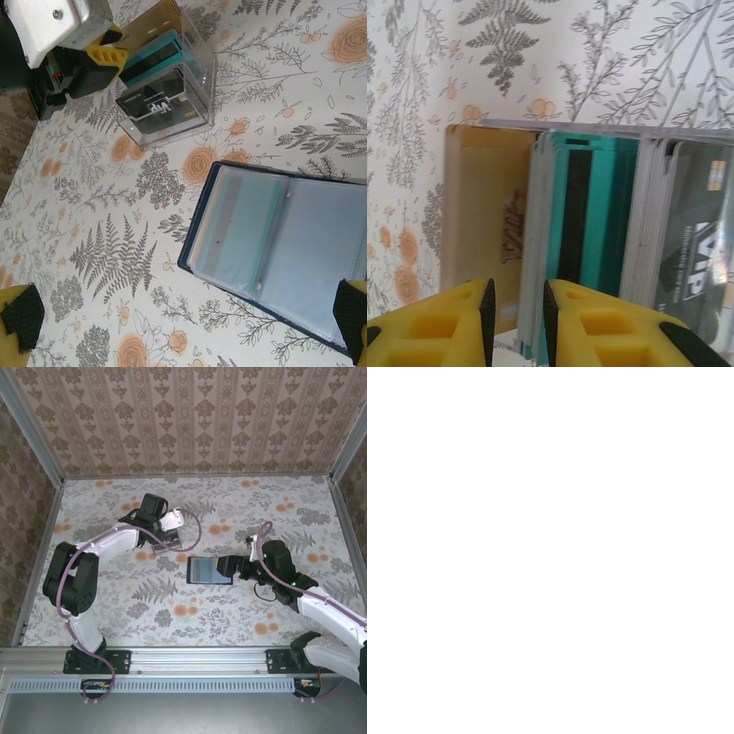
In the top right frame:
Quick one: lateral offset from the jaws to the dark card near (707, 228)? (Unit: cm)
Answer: right: 6.7 cm
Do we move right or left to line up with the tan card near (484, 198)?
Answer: left
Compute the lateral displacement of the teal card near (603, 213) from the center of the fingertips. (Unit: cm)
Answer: right: 3.1 cm
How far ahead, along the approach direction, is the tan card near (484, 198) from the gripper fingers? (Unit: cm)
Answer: approx. 3.3 cm
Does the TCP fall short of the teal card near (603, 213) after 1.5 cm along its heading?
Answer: yes
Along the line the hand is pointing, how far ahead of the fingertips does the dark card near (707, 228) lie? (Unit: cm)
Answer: approx. 1.8 cm
